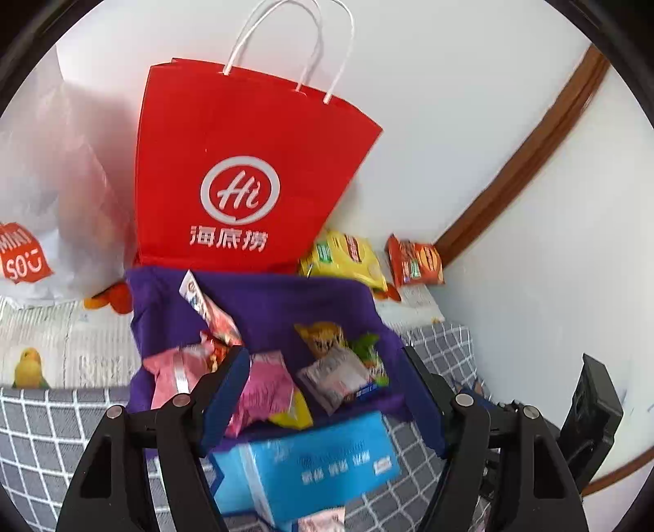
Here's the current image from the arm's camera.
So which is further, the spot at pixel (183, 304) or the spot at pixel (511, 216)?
The spot at pixel (511, 216), by depth.

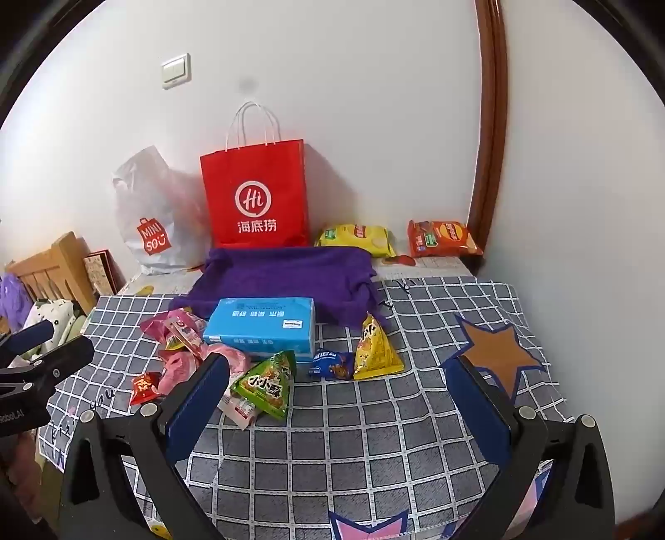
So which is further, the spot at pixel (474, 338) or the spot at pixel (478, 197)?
The spot at pixel (478, 197), by depth.

